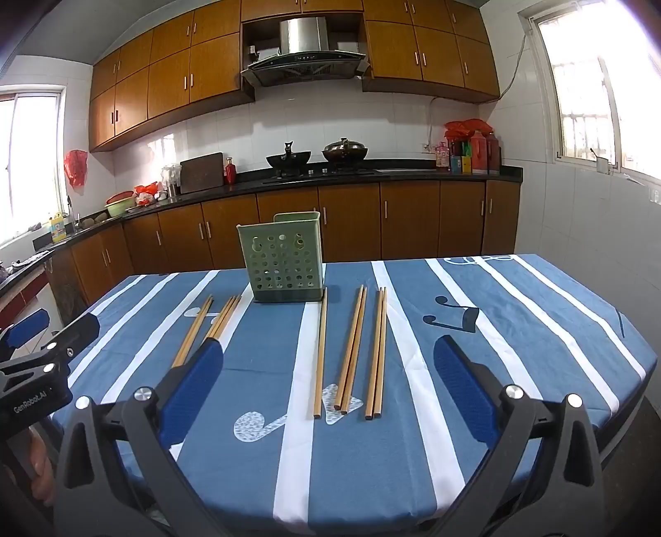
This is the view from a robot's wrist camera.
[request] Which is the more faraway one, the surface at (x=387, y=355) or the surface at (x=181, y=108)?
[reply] the surface at (x=181, y=108)
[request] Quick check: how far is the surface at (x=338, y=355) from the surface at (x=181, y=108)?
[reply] approximately 2004 mm
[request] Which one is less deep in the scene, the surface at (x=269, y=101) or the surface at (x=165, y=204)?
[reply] the surface at (x=165, y=204)
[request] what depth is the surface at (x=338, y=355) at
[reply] approximately 309 mm
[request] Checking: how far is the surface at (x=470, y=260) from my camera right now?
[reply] approximately 558 mm
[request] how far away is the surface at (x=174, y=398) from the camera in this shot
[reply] approximately 63 mm
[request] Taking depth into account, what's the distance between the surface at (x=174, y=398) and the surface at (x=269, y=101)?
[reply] approximately 2197 mm
